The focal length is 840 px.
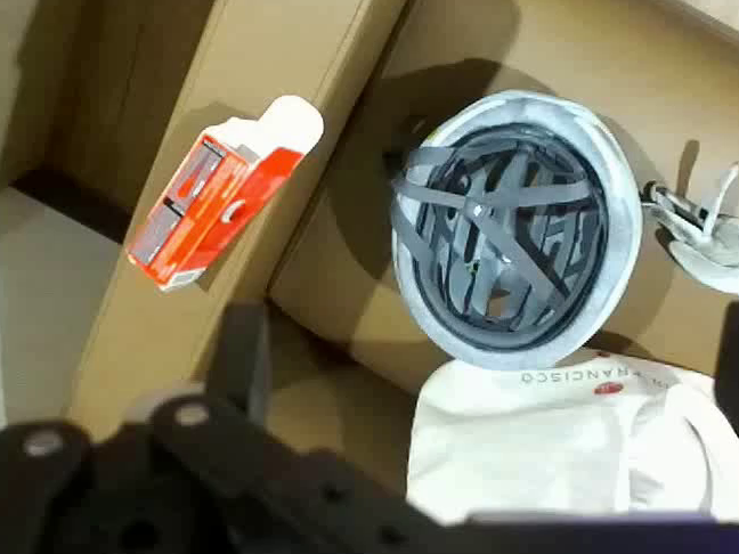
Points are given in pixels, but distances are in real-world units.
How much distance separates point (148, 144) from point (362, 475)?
1437 millimetres

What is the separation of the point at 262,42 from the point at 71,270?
2.839 ft

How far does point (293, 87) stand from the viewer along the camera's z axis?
0.605 m

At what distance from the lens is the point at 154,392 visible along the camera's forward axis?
0.767m

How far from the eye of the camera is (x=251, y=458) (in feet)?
0.336

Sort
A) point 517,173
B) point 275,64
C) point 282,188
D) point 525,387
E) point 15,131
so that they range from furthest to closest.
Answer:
point 15,131 → point 525,387 → point 517,173 → point 282,188 → point 275,64

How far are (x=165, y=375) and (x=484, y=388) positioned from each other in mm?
333

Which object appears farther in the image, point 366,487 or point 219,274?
point 219,274

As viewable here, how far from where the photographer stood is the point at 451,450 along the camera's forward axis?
32.70 inches

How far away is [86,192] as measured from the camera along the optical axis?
152.7 cm

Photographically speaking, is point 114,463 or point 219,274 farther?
point 219,274

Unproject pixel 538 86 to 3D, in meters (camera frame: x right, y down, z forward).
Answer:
(0.159, -0.180, 0.788)

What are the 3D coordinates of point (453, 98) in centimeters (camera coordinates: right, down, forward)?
(8.1, -17.3, 81.0)

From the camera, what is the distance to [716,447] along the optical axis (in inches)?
31.26

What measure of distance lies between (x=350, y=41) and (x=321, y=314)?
0.491 meters

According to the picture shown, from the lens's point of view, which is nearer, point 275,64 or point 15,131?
point 275,64

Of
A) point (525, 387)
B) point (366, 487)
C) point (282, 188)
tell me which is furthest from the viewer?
point (525, 387)

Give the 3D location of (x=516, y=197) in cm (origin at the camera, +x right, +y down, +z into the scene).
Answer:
(12.5, -6.8, 72.2)

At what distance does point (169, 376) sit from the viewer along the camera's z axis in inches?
29.64

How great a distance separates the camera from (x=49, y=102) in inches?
56.50

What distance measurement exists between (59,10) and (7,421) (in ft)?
2.140

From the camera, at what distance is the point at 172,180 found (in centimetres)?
61.9

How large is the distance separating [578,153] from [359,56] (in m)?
0.197
